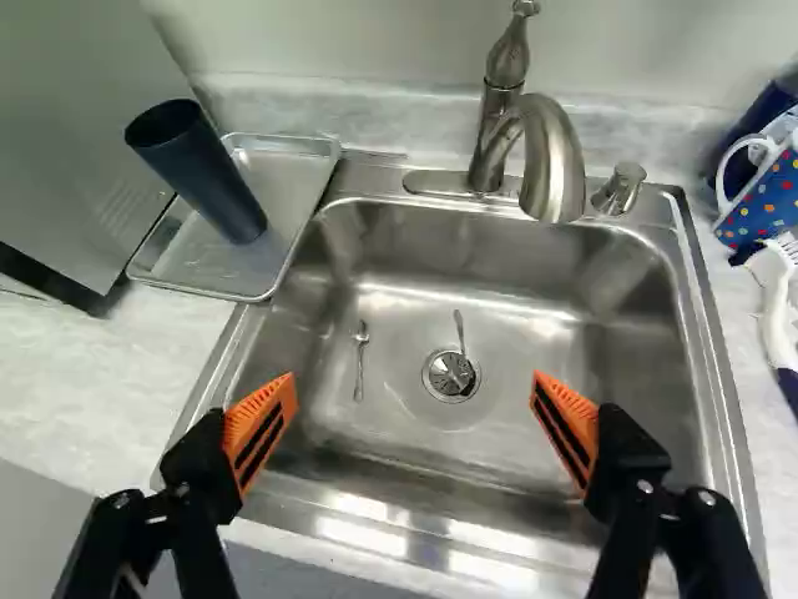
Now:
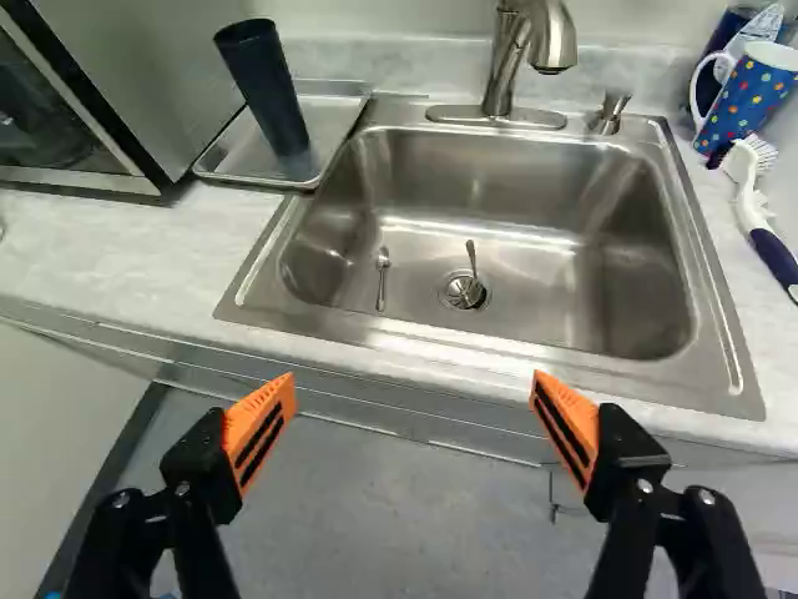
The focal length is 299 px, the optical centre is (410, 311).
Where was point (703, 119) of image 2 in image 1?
[730, 204]
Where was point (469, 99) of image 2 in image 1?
[454, 162]
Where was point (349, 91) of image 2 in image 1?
[315, 149]
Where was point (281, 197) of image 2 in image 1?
[232, 305]
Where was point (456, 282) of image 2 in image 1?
[443, 359]
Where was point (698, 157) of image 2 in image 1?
[721, 249]
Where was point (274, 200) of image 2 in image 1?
[225, 308]
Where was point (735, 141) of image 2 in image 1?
[767, 242]
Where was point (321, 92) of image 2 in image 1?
[281, 150]
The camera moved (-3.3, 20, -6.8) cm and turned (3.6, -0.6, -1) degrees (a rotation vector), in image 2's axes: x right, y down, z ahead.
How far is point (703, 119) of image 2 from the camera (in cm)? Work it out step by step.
Match in image 1: (730, 204)
Lens distortion: too large to triangulate
Estimated depth ≈ 46.9 cm
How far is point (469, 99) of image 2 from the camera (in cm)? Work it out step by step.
Match in image 1: (454, 162)
Lens distortion: small
With the camera's turn undone = (454, 162) rotated by (-3.6, 0.6, 1) degrees = (458, 185)
Shift in y = 185 - 99 = 86 px
Pixels from centre = 185 - 311 = -126 px
Depth = (focal length × move down - pixels from centre × move ahead) / shift = (299 × 20 - (-126) × (-6.8)) / 86 = (5980 - 856.8) / 86 = 5123.2 / 86 = 59.6 cm
